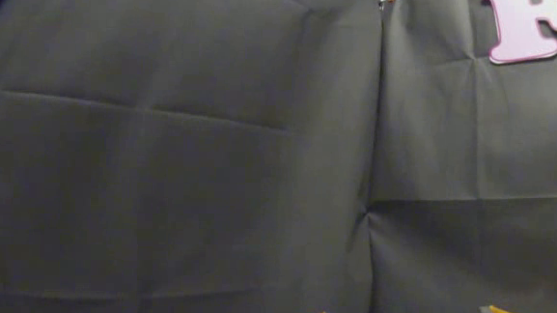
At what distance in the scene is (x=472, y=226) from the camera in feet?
1.79

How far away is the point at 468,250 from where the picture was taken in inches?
21.13

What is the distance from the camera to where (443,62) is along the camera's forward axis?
74.6 cm

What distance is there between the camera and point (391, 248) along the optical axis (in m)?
0.71

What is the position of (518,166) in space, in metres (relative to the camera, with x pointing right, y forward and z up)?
(0.490, 0.494, -0.017)

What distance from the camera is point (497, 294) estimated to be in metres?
0.45

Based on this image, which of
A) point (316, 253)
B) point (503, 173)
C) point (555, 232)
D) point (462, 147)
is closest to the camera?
point (555, 232)

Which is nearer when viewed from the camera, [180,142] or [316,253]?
[180,142]

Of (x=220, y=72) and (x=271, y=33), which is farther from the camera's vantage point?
(x=271, y=33)

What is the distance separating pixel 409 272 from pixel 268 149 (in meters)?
0.48

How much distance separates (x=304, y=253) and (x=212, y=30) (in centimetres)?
63.4

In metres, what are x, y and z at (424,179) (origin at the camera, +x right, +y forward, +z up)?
(0.353, 0.688, -0.062)

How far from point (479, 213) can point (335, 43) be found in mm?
674

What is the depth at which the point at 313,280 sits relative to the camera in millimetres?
695

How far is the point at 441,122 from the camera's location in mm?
695

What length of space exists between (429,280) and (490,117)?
47.1 centimetres

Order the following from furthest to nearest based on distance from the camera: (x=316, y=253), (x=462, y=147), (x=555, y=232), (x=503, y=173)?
(x=316, y=253) > (x=462, y=147) > (x=503, y=173) > (x=555, y=232)

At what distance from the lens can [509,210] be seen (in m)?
0.49

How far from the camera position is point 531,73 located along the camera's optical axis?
0.52 metres

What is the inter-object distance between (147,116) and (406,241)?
673mm

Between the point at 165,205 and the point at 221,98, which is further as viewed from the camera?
the point at 221,98

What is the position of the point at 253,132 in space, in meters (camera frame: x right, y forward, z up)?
(-0.059, 0.703, 0.060)

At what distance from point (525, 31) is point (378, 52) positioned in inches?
19.60
